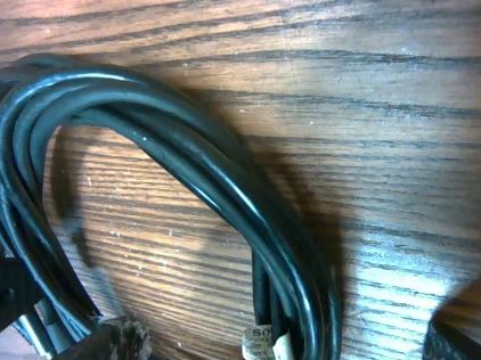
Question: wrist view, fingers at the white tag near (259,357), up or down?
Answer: down

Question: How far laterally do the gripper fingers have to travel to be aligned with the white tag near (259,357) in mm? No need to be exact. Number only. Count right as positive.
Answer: -8

